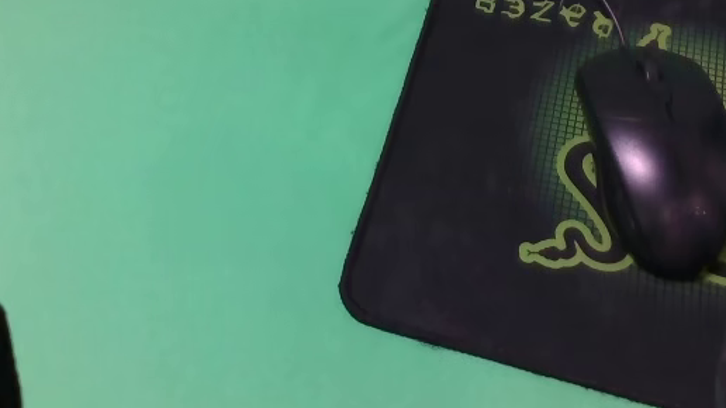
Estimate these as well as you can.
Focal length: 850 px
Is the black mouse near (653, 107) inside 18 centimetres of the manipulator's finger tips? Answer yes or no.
no
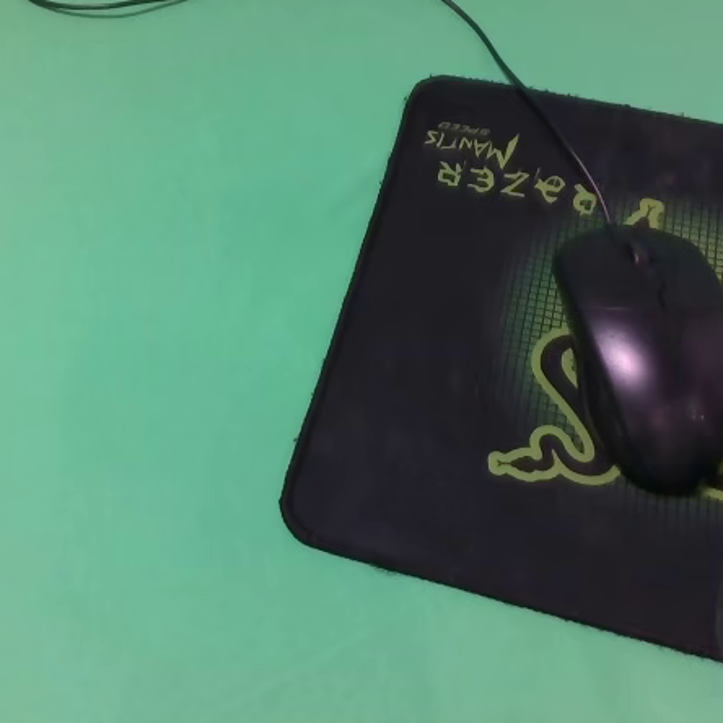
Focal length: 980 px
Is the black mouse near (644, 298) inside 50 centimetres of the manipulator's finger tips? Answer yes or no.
yes
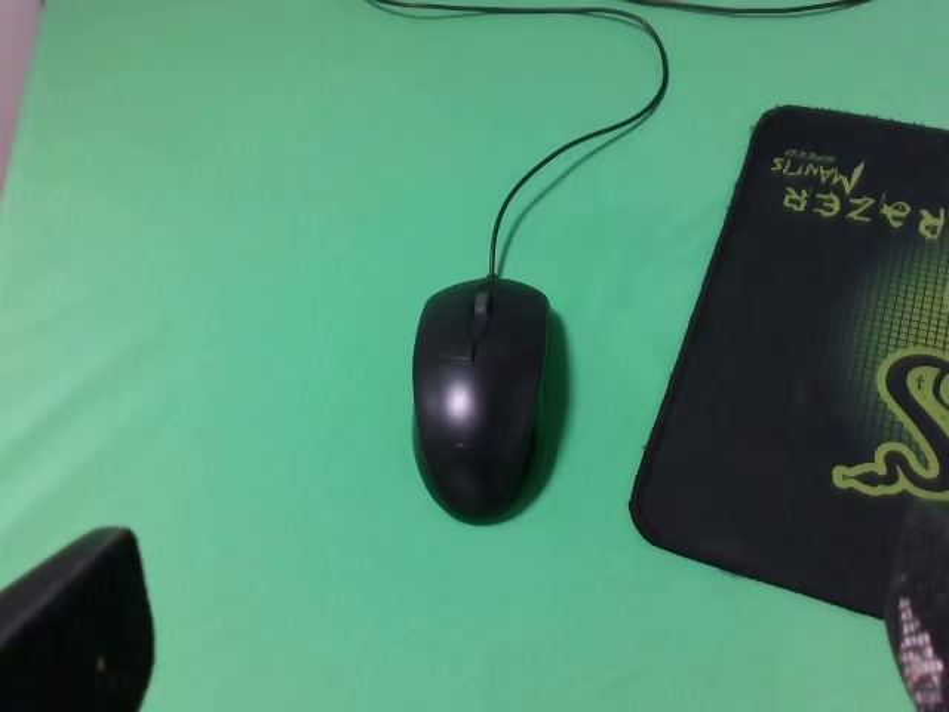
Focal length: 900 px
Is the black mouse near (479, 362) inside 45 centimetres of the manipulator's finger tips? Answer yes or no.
yes
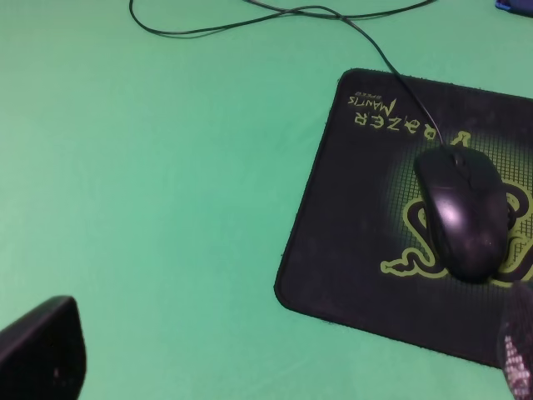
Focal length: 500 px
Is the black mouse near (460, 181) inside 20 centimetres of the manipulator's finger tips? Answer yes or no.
no
